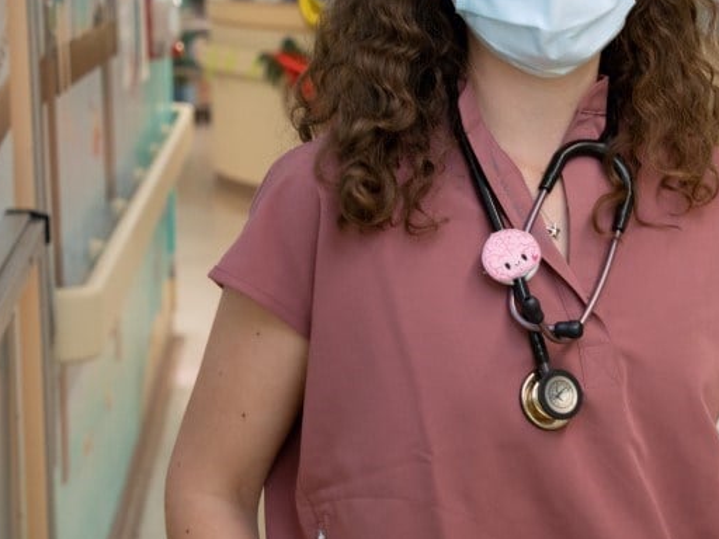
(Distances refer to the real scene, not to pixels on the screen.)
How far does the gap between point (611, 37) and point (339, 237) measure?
378 millimetres

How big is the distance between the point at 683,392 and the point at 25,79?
68.6 inches

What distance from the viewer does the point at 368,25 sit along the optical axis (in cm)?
172

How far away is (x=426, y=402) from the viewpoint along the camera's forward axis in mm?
1537

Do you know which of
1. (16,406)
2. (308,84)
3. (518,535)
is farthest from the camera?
(16,406)

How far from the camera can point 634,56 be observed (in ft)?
5.93

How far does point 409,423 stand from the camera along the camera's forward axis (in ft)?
5.05

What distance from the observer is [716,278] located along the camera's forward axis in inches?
66.3

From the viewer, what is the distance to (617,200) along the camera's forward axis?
64.8 inches

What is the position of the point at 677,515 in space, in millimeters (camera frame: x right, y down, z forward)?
(300, 233, 1623)

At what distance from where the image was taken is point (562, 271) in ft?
5.21

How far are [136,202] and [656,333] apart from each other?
10.5ft

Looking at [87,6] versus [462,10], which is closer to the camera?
[462,10]

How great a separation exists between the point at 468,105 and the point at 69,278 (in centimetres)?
222

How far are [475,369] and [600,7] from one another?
411 mm

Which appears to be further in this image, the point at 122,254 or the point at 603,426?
the point at 122,254

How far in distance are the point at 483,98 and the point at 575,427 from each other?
358mm

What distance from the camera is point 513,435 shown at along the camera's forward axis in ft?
5.05

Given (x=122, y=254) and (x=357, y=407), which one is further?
(x=122, y=254)

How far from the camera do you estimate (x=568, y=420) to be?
5.05 ft

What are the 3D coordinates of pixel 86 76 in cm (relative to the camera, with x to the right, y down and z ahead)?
(-62, -44, 405)

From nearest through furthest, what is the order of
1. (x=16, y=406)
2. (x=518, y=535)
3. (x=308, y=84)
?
(x=518, y=535) → (x=308, y=84) → (x=16, y=406)

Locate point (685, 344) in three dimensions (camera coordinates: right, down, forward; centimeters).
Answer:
(31, 7, 162)
